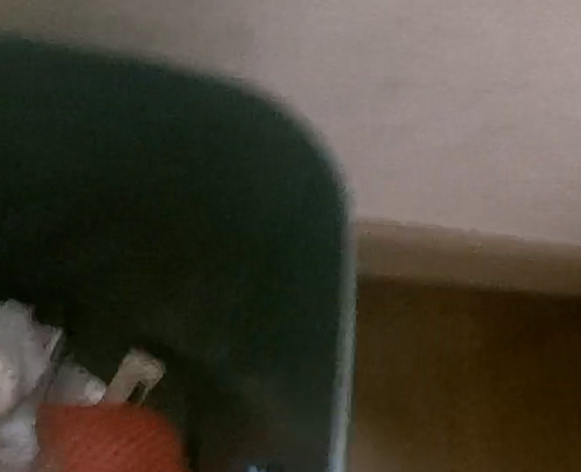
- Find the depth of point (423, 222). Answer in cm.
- It's roughly 50.3 cm from the lens.
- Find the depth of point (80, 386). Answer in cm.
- It's roughly 37.8 cm from the lens.
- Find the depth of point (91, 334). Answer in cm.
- It's roughly 39.9 cm from the lens.
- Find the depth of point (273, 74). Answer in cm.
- It's roughly 34.9 cm from the lens.
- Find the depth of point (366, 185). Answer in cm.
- It's roughly 45.2 cm from the lens.
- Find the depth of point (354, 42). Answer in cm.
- It's roughly 33.2 cm from the lens.
